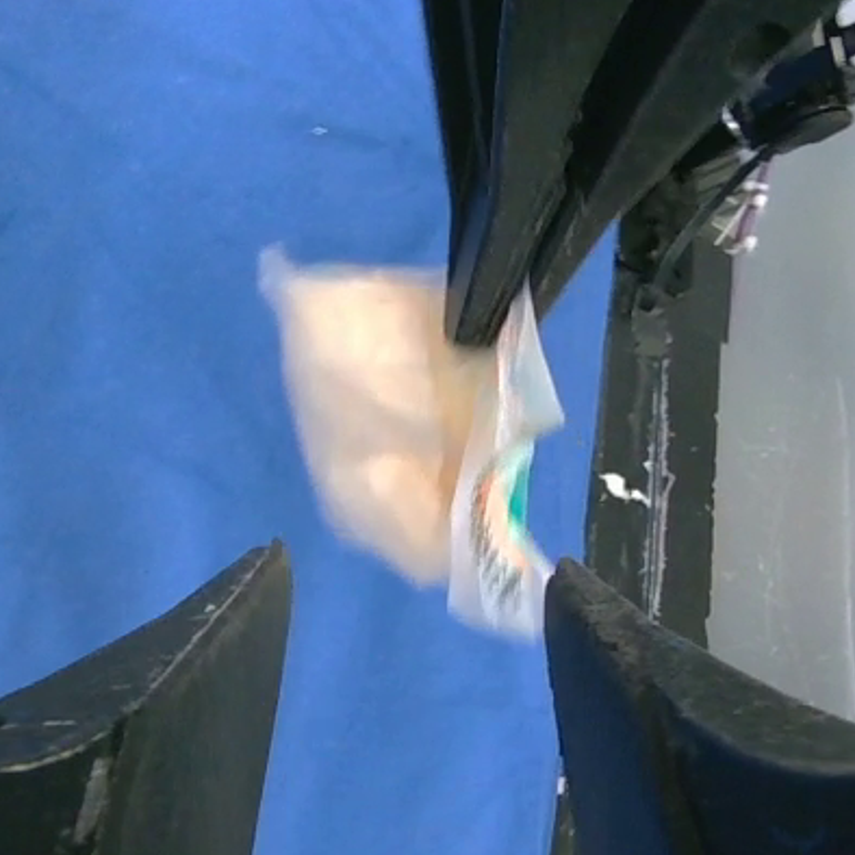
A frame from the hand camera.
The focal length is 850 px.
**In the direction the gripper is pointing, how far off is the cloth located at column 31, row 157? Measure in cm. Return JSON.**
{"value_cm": 20.4}

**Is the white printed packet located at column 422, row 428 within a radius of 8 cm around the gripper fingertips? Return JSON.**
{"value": true}

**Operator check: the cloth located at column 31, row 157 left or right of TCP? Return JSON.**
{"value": "left"}

